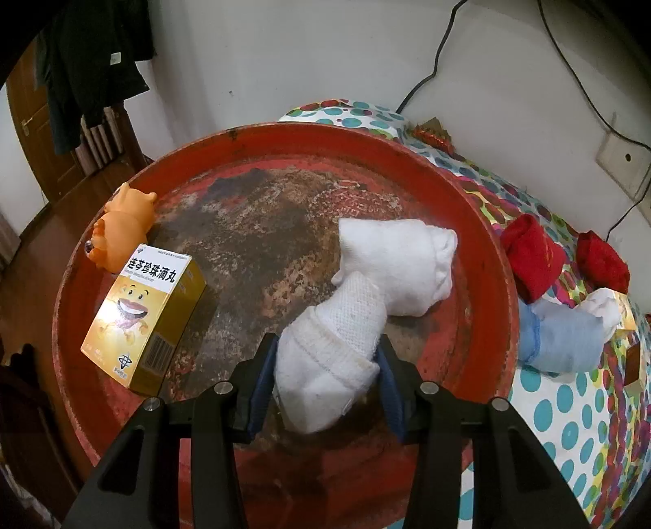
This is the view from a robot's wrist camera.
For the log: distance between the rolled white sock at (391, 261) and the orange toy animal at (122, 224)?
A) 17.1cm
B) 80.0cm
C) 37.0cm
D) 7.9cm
A
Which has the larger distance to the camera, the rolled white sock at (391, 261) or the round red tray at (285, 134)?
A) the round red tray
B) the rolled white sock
A
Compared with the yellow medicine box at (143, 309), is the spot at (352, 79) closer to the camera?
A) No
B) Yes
A
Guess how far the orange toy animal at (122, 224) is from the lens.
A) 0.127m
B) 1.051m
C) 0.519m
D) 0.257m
A
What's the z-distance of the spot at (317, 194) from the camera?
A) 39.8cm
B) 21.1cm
B
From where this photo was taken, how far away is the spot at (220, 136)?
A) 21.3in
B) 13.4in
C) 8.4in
C
